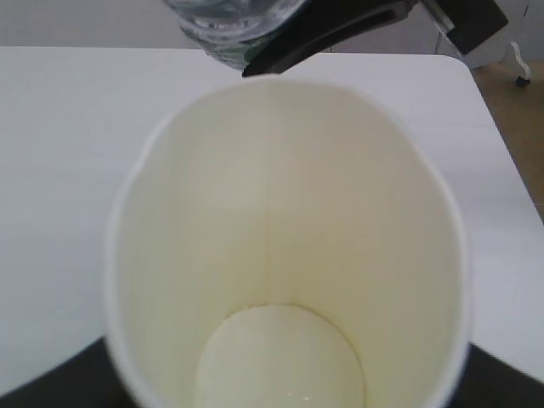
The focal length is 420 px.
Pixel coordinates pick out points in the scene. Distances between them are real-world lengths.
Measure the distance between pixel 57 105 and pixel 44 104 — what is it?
0.01 m

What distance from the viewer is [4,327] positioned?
23.1cm

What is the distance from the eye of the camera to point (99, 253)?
0.27 meters

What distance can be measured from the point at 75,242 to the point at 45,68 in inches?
10.85

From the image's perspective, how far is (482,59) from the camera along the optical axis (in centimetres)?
156.2

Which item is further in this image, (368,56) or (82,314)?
(368,56)

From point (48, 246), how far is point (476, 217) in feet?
0.93

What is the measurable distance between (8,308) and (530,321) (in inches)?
11.37

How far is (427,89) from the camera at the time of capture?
40.0cm

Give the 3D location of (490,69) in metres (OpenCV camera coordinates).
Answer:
(0.847, -0.470, 1.642)

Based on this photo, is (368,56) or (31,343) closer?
(31,343)

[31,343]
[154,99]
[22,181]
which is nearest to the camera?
[31,343]

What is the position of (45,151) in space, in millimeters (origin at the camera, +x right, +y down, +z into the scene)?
(-188, -32, 349)

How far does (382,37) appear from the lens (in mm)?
1451

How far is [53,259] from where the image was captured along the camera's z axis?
266 millimetres

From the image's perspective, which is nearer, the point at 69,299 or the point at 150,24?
the point at 69,299

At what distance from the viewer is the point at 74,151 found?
1.141ft

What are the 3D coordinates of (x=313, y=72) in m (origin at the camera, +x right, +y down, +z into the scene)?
(0.043, -0.122, 0.434)

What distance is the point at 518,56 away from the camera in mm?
1524

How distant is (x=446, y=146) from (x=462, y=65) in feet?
0.47

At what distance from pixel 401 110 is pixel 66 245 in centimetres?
29.1

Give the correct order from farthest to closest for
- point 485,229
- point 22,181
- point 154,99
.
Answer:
point 154,99
point 22,181
point 485,229

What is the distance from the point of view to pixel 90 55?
0.48 meters
